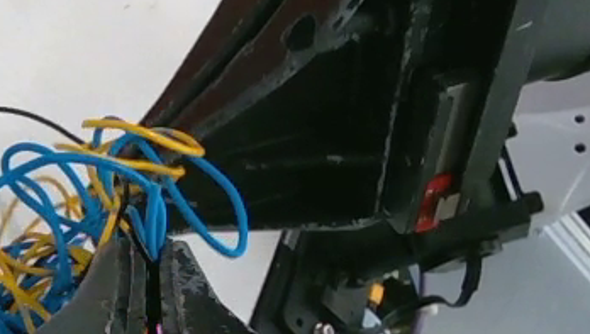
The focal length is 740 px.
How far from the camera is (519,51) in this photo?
0.175 meters

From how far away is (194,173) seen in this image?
0.193 metres

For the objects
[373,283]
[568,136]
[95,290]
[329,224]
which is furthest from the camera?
[373,283]

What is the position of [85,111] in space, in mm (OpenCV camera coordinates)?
(-126, -34, 431)

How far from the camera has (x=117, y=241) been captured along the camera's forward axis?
0.135 meters

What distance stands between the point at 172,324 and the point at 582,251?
0.871m

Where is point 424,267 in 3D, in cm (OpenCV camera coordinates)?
(8.5, 6.8, 52.2)

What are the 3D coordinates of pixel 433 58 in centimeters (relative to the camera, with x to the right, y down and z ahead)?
(3.1, -2.5, 18.0)

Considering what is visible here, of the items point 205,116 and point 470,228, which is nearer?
point 205,116

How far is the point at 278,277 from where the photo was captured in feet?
1.647

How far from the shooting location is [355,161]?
20.5cm

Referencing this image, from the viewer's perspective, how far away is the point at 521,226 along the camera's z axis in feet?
1.527

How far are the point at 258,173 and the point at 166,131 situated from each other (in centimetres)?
2.9

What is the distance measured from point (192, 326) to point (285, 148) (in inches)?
4.24

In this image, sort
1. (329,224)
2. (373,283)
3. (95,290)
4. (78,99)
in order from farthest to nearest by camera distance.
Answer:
(373,283) > (78,99) > (329,224) > (95,290)

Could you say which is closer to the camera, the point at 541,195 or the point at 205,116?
the point at 205,116

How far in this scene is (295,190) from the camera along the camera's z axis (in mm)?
208

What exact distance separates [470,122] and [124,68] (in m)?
0.323

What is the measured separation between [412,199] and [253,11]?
0.063m

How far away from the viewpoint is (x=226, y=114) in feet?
0.600

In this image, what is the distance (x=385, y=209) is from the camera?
20.8 centimetres

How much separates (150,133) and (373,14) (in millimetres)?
61
